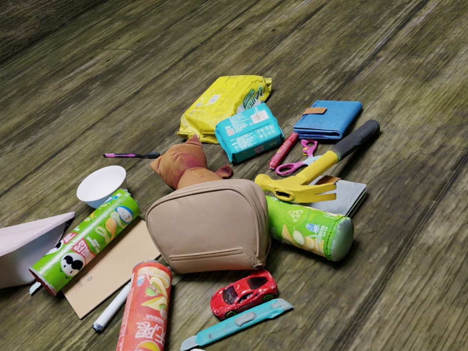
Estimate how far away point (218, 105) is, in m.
1.098
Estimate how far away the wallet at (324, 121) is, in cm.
95.6
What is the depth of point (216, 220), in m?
0.693
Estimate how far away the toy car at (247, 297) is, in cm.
69.0
